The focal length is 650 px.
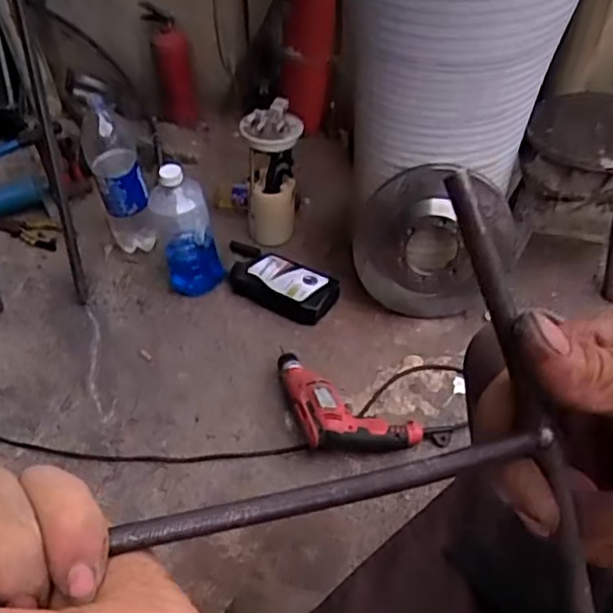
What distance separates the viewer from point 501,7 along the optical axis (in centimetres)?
97.5

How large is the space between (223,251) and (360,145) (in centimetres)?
46.5

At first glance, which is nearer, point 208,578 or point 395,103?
point 208,578

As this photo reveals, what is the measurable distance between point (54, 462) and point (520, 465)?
102.7 cm

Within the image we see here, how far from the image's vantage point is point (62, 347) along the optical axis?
128.8 cm

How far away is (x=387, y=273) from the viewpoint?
1277 mm

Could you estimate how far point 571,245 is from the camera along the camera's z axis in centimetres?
129.3

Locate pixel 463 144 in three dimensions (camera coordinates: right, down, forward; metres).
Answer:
(0.260, -0.260, 1.191)

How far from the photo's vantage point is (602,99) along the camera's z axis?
129.0cm

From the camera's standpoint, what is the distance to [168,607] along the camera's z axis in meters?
0.165

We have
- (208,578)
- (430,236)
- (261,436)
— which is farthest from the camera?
(430,236)

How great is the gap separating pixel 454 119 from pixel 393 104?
0.102 meters

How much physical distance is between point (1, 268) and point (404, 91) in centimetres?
92.8

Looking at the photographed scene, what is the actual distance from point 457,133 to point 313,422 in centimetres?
53.9

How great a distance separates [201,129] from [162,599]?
1.751m

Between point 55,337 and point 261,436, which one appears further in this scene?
point 55,337

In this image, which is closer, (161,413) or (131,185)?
(161,413)

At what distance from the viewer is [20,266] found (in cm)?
144.1

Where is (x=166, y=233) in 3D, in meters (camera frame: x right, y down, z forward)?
(-0.270, -0.131, 1.265)

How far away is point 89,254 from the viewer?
1.438 meters

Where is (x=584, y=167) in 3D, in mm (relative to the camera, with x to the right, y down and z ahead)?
(447, -211, 1154)

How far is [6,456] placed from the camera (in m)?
1.086

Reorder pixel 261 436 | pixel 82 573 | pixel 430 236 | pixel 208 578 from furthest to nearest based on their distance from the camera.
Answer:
pixel 430 236, pixel 261 436, pixel 208 578, pixel 82 573
